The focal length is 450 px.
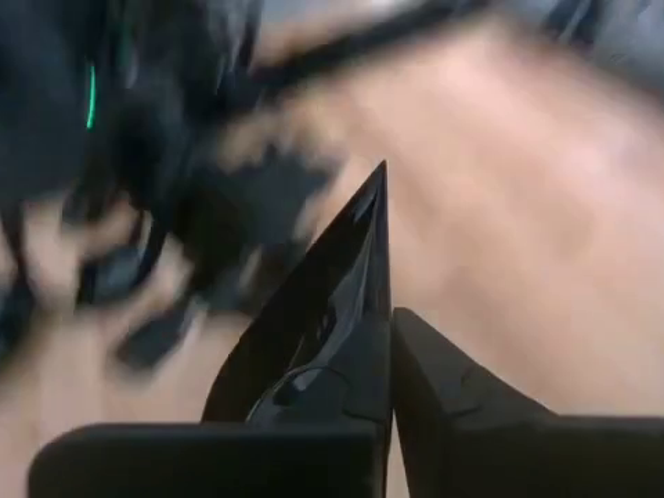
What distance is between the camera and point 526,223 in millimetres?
328

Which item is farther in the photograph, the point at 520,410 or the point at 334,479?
the point at 520,410

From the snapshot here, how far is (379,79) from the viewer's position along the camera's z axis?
0.47 m

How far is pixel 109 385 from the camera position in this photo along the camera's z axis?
0.32 meters

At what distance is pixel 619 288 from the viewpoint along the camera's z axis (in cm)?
28.4

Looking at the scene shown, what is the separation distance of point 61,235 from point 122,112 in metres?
0.26

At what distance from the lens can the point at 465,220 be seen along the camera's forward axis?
340 millimetres

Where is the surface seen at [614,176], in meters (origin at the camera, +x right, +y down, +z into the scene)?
(0.218, -0.056, 0.337)

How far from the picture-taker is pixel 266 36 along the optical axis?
541 millimetres

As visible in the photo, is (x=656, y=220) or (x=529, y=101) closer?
(x=656, y=220)

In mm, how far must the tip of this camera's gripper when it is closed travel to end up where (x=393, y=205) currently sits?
263

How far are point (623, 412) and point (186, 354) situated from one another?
0.906 feet

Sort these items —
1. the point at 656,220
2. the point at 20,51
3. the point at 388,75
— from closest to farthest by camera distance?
the point at 20,51 → the point at 656,220 → the point at 388,75

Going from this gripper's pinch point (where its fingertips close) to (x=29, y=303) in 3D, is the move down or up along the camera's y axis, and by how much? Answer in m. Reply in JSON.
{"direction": "down", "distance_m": 0.026}

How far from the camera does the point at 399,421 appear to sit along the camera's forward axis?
88mm

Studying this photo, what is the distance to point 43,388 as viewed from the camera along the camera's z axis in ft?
1.07

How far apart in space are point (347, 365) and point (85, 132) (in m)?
0.16

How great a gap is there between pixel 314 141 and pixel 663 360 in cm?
32.2

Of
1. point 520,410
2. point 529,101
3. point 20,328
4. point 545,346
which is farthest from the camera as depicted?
point 529,101

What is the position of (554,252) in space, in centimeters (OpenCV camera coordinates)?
(15.6, 0.2, 31.0)

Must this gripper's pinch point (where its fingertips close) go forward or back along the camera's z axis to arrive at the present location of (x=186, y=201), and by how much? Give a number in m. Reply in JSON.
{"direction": "forward", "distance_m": 0.118}

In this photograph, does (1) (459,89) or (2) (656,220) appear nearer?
(2) (656,220)

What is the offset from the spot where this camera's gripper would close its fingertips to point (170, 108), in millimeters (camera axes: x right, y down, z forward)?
(-97, -92, 125)

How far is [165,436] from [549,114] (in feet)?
1.42

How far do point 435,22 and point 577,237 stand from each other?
1.072 ft

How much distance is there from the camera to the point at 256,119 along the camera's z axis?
47.1cm

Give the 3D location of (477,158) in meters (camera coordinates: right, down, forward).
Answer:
(0.123, -0.076, 0.376)
